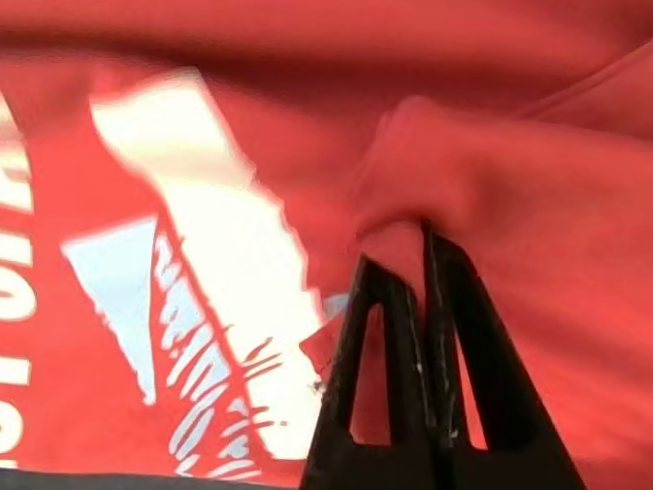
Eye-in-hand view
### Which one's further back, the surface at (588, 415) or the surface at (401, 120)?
the surface at (588, 415)

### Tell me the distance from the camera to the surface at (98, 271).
roughly 13.6 cm

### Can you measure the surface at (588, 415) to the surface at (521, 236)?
roughly 4.8 cm

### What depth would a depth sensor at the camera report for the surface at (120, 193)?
roughly 13.0 cm

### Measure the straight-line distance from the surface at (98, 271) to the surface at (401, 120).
roughly 7.2 cm

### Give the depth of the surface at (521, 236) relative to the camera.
roughly 12.8 cm

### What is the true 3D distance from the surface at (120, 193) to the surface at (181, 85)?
roughly 2.6 cm

